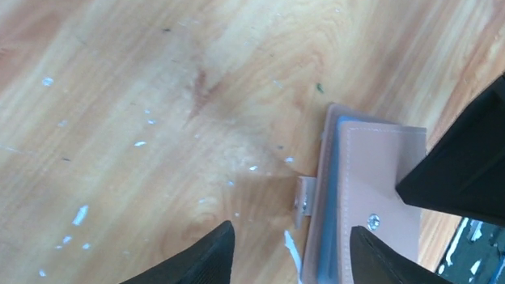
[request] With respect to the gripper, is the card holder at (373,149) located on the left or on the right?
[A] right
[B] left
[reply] A
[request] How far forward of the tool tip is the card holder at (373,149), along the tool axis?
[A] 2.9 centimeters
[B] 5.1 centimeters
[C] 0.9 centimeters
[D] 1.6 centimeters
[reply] B
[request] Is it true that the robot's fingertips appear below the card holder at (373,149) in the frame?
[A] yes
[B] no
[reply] A
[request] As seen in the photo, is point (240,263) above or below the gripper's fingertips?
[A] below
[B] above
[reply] A
